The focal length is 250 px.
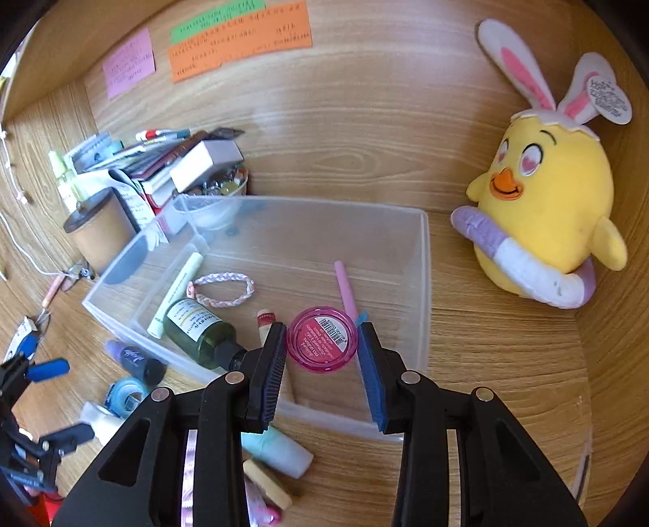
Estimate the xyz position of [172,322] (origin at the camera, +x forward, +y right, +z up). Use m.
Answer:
(0.166, -0.114, -0.041)

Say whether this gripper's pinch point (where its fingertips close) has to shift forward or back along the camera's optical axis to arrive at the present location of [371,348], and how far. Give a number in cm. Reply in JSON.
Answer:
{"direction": "back", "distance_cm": 3.6}

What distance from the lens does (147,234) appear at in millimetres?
206

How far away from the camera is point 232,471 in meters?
0.041

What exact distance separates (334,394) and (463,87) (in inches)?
12.43

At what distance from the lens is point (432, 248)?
25.5 centimetres

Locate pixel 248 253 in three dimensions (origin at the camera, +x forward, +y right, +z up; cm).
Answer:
(26.8, -7.8, 1.7)

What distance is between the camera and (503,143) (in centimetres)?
16.3

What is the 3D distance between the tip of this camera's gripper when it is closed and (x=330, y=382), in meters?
0.061

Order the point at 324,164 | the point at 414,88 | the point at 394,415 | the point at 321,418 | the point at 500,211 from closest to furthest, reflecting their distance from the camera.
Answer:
the point at 394,415, the point at 321,418, the point at 500,211, the point at 414,88, the point at 324,164

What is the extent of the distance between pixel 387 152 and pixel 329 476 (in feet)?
1.035

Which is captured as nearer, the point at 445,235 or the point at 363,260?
the point at 363,260

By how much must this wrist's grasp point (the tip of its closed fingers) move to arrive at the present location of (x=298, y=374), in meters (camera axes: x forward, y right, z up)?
(0.047, -0.017, -0.042)

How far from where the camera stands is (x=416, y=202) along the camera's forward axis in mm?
300

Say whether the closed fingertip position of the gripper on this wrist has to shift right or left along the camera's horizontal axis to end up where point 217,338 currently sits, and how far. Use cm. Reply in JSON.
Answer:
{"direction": "left", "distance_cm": 7.2}

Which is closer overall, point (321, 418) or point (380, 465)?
point (321, 418)

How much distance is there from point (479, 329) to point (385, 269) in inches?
4.12

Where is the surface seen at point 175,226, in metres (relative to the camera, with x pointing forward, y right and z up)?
(0.244, -0.161, 0.048)

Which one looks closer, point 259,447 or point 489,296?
point 259,447

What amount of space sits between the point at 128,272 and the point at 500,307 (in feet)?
1.168

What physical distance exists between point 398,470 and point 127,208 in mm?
424

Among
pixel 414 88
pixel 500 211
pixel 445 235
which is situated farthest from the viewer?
pixel 445 235

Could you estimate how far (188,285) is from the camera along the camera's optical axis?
225 mm

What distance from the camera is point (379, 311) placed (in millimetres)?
207

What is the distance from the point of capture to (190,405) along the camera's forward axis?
2.55 inches

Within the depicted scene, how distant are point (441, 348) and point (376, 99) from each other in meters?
0.255

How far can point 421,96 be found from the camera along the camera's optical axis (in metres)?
0.205
